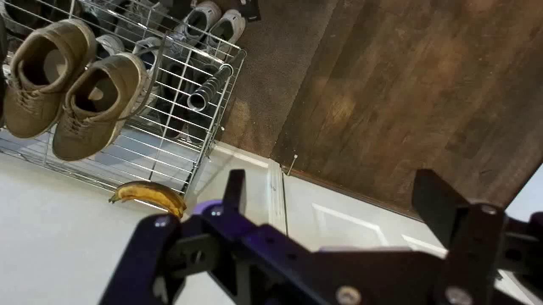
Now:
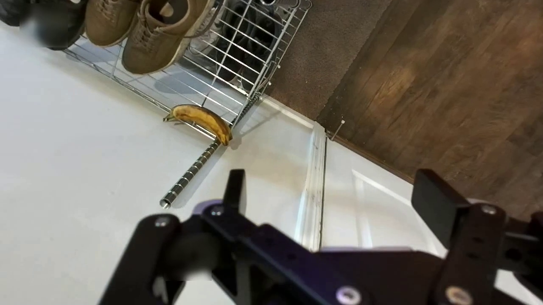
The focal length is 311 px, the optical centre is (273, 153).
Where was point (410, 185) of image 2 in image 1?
[370, 205]
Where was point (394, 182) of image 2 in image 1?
[354, 206]
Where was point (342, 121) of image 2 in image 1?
[295, 155]
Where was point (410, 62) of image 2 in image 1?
[348, 92]
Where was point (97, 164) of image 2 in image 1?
[37, 278]
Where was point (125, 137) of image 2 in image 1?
[67, 234]
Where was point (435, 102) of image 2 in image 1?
[376, 124]
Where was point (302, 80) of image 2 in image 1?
[249, 121]
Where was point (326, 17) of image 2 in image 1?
[263, 60]
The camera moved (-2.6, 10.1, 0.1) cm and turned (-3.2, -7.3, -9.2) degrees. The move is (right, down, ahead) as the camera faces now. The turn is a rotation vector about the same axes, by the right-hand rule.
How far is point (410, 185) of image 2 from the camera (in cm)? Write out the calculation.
Same point in image 1: (370, 205)
Lens distortion: small
With the camera's turn undone = (370, 205) rotated by (3.2, 7.3, 9.2) degrees = (405, 208)
Shift in y = 208 - 185 = 23 px
Pixels from centre = 208 - 153 = 55 px
Depth = (focal length · move down - pixels from centre · move ahead) / shift = (311 · 10.1 - 55 · 0.1) / 23 = (3141.1 - 5.5) / 23 = 3135.6 / 23 = 136.3 cm
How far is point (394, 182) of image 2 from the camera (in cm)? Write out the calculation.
Same point in image 1: (354, 206)
Lens distortion: small
With the camera's turn undone = (354, 206) rotated by (3.2, 7.3, 9.2) degrees = (388, 206)
Shift in y = 206 - 182 = 24 px
Pixels from centre = 206 - 153 = 53 px
Depth = (focal length · move down - pixels from centre · move ahead) / shift = (311 · 10.1 - 53 · 0.1) / 24 = (3141.1 - 5.3) / 24 = 3135.8 / 24 = 130.7 cm
